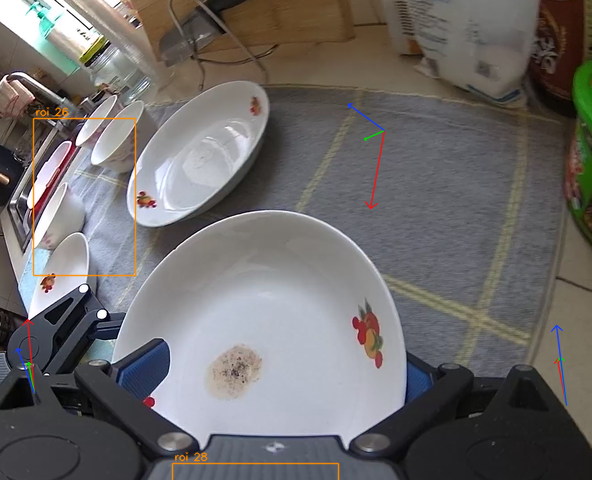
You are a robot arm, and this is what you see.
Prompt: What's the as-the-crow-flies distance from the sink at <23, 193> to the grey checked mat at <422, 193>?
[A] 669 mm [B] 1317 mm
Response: [B] 1317 mm

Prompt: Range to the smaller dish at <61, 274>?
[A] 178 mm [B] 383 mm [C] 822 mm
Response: [B] 383 mm

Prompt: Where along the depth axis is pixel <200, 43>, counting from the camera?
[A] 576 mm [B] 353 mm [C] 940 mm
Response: [B] 353 mm

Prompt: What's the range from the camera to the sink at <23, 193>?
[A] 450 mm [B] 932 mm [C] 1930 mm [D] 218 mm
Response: [B] 932 mm

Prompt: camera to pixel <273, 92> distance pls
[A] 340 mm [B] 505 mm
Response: [A] 340 mm

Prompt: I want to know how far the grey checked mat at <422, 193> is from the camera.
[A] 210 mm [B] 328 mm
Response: [A] 210 mm

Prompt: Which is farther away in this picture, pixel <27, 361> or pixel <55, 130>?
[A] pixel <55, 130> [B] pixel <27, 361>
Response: [A] pixel <55, 130>

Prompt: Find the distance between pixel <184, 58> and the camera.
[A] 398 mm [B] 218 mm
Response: [A] 398 mm

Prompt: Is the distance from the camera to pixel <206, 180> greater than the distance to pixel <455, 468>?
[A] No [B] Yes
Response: [B] Yes

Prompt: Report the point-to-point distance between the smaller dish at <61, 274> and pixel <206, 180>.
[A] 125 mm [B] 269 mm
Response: [B] 269 mm

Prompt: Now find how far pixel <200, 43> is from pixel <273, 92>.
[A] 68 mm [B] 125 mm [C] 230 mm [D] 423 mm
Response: [B] 125 mm

